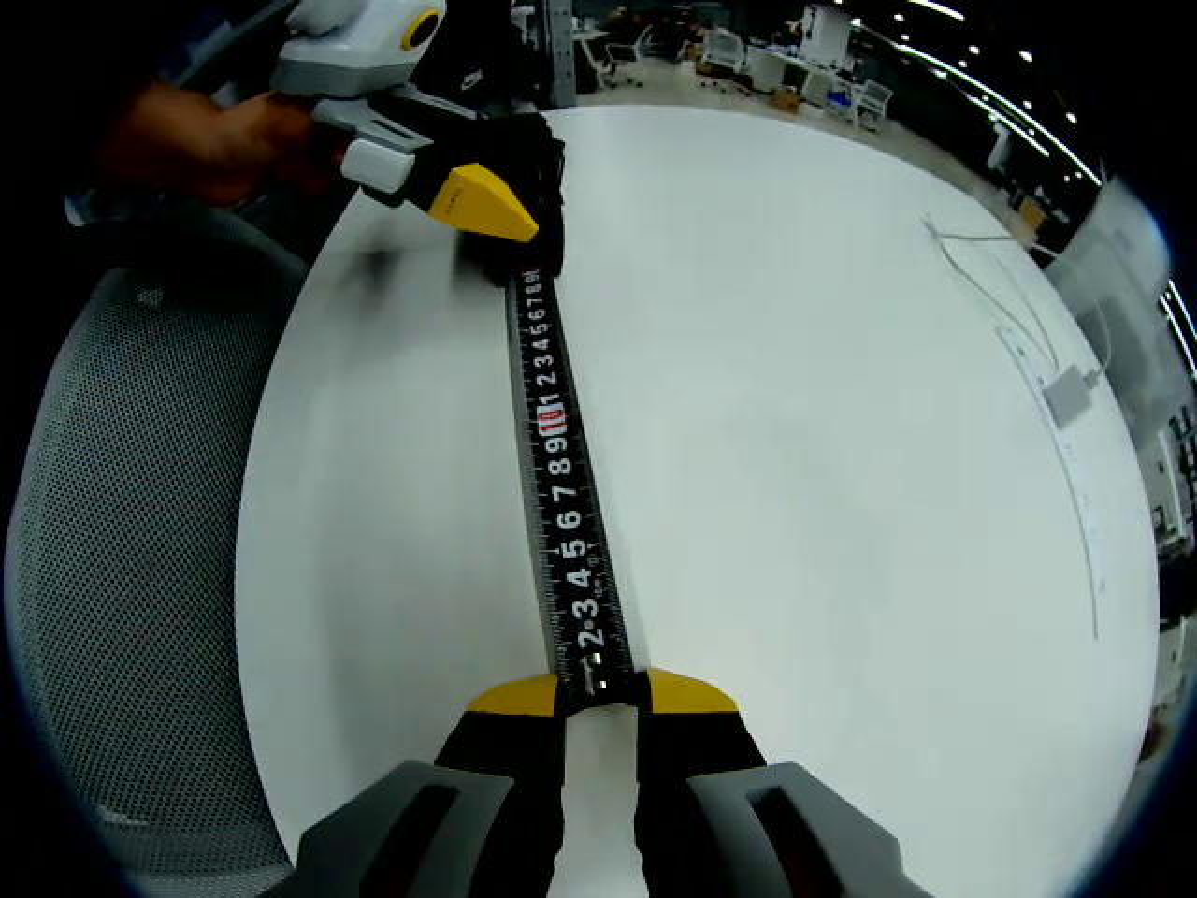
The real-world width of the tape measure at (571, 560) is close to 1.0in.
